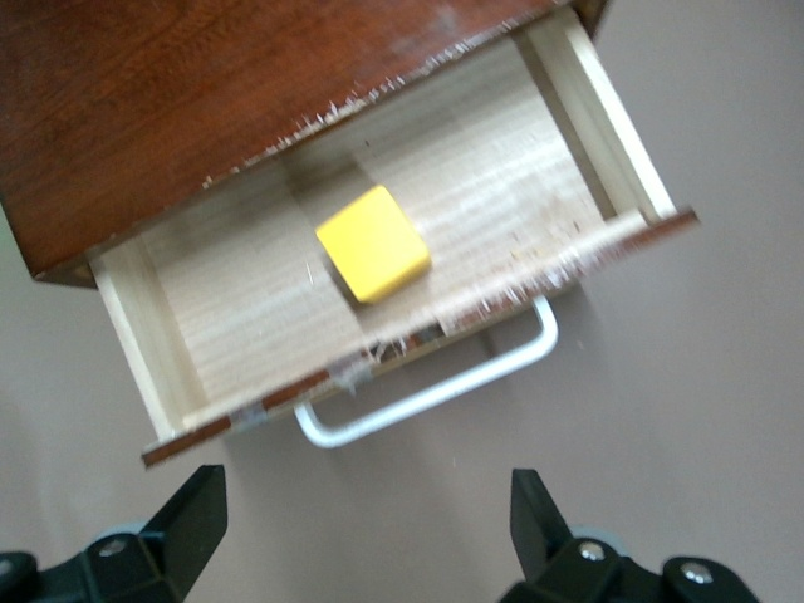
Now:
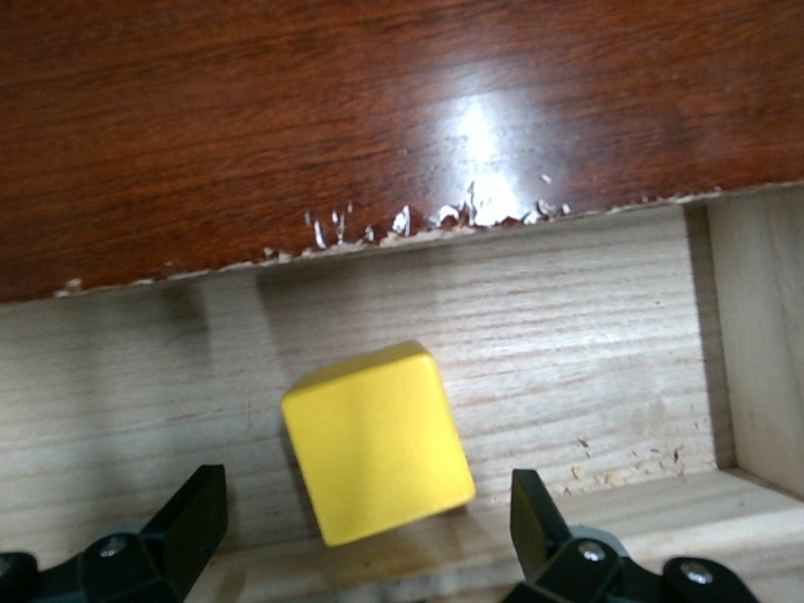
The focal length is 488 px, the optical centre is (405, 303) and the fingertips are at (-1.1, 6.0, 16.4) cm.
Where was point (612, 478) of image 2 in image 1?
[540, 253]
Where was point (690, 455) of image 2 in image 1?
[586, 223]
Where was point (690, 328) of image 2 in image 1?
[559, 146]
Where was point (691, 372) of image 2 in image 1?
[570, 173]
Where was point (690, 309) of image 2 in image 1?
[556, 135]
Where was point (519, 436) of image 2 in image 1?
[471, 243]
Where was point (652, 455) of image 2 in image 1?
[561, 231]
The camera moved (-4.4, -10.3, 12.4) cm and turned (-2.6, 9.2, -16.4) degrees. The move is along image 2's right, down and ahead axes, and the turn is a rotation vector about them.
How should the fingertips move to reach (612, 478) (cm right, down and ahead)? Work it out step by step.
Match in image 1: (540, 253)
Lens distortion: small
Corrected for the turn = (540, 253) rotated by (2.6, -9.2, 16.4) degrees = (471, 261)
Shift in y = 261 - 478 = -217 px
Pixels from centre = 261 - 303 = -42 px
Depth = (focal length * move down - pixels from centre * move ahead) / shift = (488 * (-10.3) - (-42) * 12.4) / (-217) = (-5026.4 - (-520.8)) / (-217) = -4505.6 / (-217) = 20.8 cm
Right of the camera = (x - centre x) * depth / focal length = (612 - 405) * 20.8 / 488 = 8.8 cm
Down from the camera = (y - centre y) * depth / focal length = (478 - 303) * 20.8 / 488 = 7.5 cm
Offset = (right, down, depth) - fingertips = (8.8, 7.5, 20.8) - (-1.1, 6.0, 16.4) = (9.9, 1.5, 4.4) cm
Between the fingers? no
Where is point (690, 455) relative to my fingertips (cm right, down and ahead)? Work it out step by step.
Match in image 1: (586, 223)
Lens distortion: small
Corrected for the turn = (586, 223) rotated by (2.6, -9.2, 16.4) degrees = (520, 246)
Shift in y = 246 - 455 = -209 px
Pixels from centre = 246 - 303 = -57 px
Depth = (focal length * move down - pixels from centre * move ahead) / shift = (488 * (-10.3) - (-57) * 12.4) / (-209) = (-5026.4 - (-706.8)) / (-209) = -4319.6 / (-209) = 20.7 cm
Right of the camera ≈ 12.3 cm
Down from the camera ≈ 6.5 cm
Offset = (right, down, depth) - fingertips = (12.3, 6.5, 20.7) - (-1.1, 6.0, 16.4) = (13.4, 0.5, 4.3) cm
Between the fingers? no
